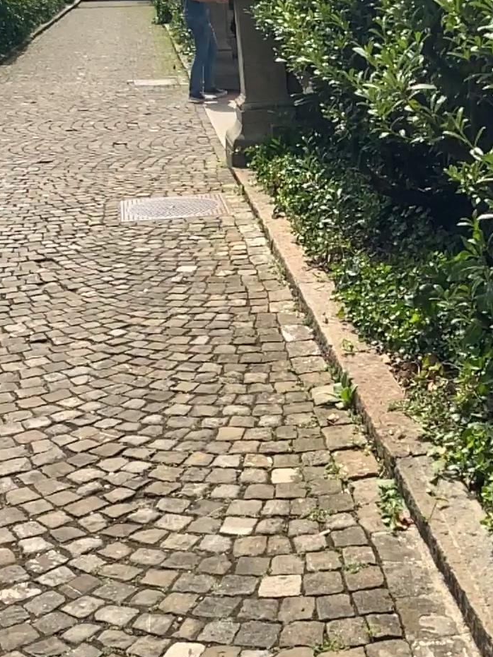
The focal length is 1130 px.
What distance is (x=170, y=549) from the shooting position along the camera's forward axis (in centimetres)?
298

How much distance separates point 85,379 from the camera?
4.25 meters

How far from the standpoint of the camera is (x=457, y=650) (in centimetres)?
241

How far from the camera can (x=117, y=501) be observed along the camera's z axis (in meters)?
3.27

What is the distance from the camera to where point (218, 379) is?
4180mm

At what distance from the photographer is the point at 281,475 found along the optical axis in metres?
3.36

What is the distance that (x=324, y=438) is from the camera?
3597 millimetres
